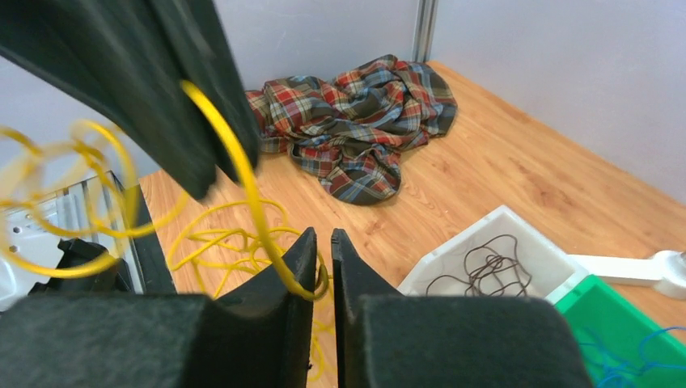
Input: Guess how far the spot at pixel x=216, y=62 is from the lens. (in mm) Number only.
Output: 61
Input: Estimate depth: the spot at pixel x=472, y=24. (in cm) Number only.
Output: 71.4
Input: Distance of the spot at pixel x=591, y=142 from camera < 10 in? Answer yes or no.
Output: no
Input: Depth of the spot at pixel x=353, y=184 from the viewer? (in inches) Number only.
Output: 22.0
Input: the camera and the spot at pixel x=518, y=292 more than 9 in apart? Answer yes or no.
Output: yes
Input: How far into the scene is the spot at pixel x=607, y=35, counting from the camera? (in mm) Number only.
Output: 521
